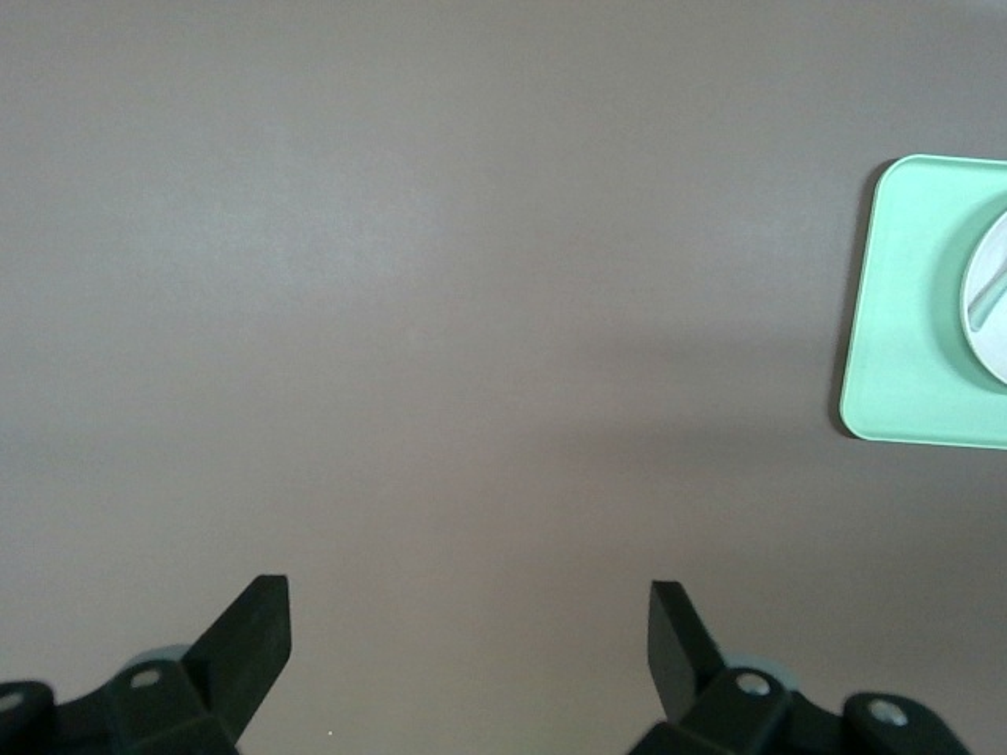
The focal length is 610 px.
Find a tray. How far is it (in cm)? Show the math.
Pixel: (918, 386)
Edge pixels: (923, 154), (923, 442)
Span in the image = 442 - 154 = 288 px
Actual span ≈ 27.2 cm
Depth = focal length × actual span / span in the image = 610 × 27.2 / 288 = 57.6 cm
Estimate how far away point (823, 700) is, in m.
0.638
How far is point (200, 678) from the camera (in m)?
0.116
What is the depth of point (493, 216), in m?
0.556
